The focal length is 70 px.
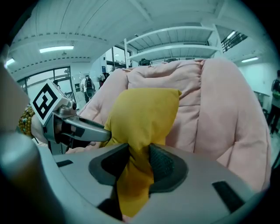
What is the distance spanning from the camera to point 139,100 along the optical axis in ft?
0.42

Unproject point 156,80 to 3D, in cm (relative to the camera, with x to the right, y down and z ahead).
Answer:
(7.2, -12.6, 25.6)

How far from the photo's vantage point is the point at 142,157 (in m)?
0.10

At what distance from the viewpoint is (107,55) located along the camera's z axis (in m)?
3.70

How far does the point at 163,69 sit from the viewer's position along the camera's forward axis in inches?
9.52

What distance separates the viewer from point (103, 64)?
141.19 inches

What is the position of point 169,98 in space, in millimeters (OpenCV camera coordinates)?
(62, -25, 129)

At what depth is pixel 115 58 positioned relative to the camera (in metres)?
4.19

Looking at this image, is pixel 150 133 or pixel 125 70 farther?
pixel 125 70

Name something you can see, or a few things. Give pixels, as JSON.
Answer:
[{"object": "backrest", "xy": [210, 101]}]

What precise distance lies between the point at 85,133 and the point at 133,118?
3.99 inches

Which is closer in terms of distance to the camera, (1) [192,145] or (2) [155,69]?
(1) [192,145]

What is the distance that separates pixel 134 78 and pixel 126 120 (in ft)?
0.88

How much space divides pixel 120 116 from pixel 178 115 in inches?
7.79

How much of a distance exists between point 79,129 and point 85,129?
0.44 inches

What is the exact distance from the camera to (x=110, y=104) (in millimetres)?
321

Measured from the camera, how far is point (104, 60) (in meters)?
3.56

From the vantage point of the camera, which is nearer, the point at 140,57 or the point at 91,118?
the point at 91,118
